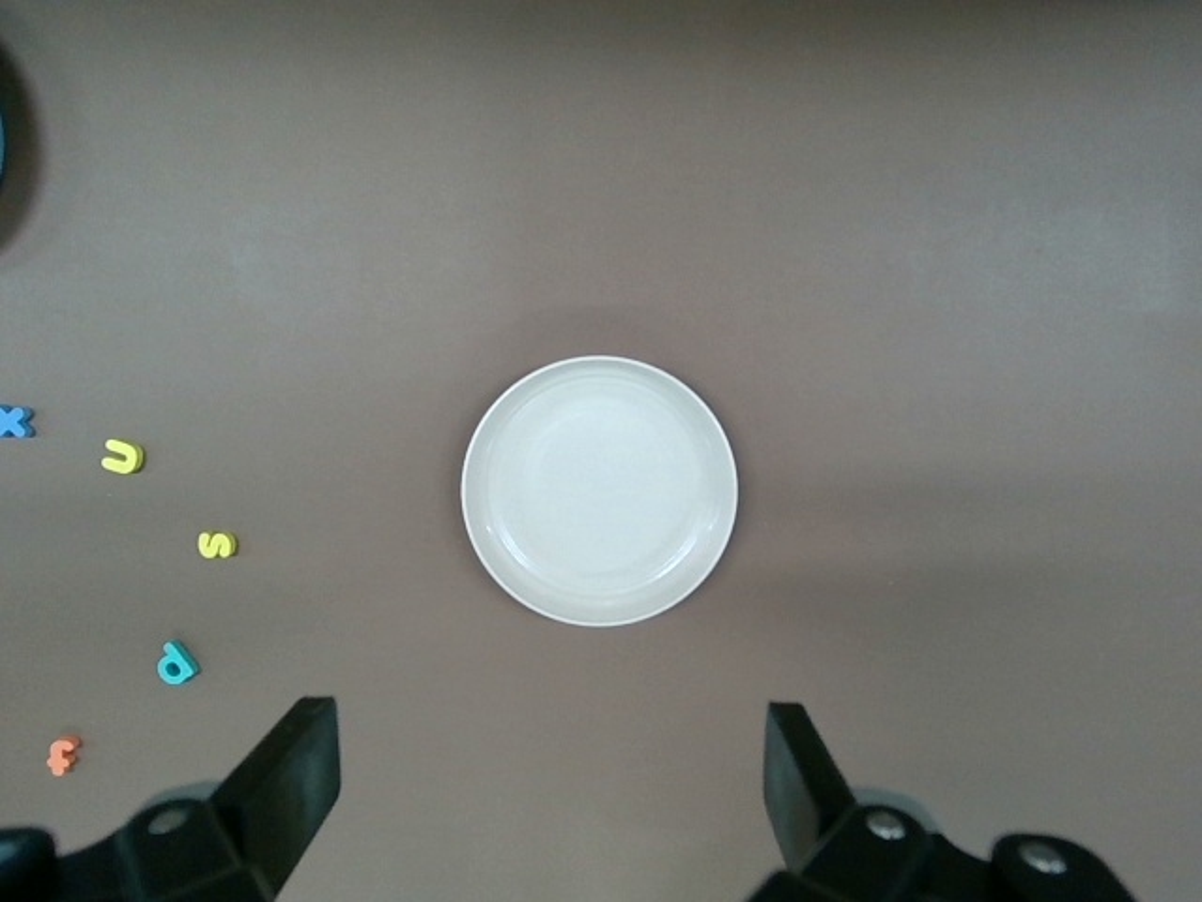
Input: will need to grip the plate at pixel (598, 489), how wide is it
Answer in cm. Just the number.
Output: 20.0
